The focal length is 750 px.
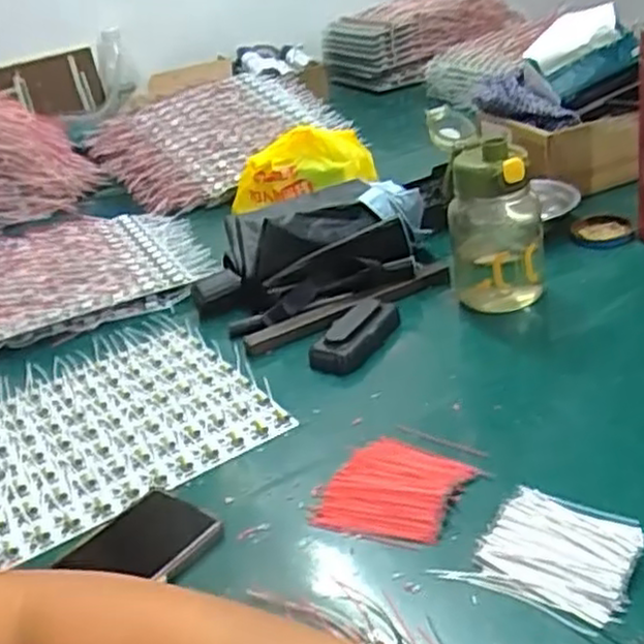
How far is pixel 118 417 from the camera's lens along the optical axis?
26.60 inches

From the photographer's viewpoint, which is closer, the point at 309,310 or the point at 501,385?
the point at 501,385

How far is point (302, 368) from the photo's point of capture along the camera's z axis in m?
0.710

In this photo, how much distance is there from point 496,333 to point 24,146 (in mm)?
828

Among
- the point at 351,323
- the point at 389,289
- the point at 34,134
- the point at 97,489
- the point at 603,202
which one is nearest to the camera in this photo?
the point at 97,489

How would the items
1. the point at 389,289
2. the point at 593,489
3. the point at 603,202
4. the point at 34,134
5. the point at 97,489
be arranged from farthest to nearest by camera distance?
the point at 34,134, the point at 603,202, the point at 389,289, the point at 97,489, the point at 593,489

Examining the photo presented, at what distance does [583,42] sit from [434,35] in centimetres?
60.7

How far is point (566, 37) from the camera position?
3.117 feet

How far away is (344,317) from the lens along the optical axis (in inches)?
28.73

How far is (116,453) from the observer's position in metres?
0.628

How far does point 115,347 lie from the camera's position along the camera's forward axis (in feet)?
2.624

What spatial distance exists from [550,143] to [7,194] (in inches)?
32.65

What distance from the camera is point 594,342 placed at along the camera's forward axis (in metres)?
0.661

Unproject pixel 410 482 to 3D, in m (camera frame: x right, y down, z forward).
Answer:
(0.063, 0.113, 0.529)

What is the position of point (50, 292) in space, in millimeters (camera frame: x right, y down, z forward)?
(-312, -35, 875)

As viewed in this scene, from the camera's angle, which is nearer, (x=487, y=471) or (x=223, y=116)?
(x=487, y=471)

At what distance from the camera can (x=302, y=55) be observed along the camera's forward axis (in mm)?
1532

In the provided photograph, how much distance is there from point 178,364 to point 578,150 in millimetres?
535

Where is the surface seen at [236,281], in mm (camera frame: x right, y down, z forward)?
(-92, -44, 814)

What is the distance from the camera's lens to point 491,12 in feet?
4.878

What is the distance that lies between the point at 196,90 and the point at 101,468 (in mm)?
816

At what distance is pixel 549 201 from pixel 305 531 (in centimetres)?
52.4

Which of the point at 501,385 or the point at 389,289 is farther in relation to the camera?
the point at 389,289
